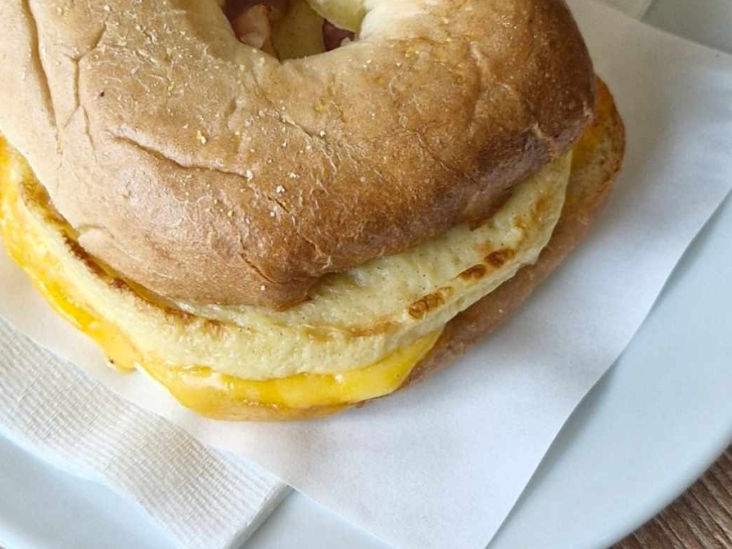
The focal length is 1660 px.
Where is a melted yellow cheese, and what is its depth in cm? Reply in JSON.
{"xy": [180, 379], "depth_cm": 28.2}
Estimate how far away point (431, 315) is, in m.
0.277
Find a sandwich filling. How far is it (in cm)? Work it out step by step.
Position in the image: (263, 339)
Opposite edges: (46, 298), (529, 262)
Span in the image = √((529 − 46)² + (298 − 262)²) = 484 px
Physical span ≈ 8.2 cm
Depth = focal length × physical span / span in the image = 1660 × 8.2 / 484 = 28.1 cm
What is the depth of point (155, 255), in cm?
26.5
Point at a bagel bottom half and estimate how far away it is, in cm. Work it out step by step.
Position in the image: (280, 392)
Opposite edges: (45, 293), (560, 262)
Span in the image = √((560 − 45)² + (293 − 262)²) = 516 px
Physical span ≈ 9.0 cm
Depth = focal length × physical span / span in the image = 1660 × 9.0 / 516 = 29.0 cm
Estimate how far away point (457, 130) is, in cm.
26.6
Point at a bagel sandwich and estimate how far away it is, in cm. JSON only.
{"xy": [281, 101], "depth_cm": 26.8}
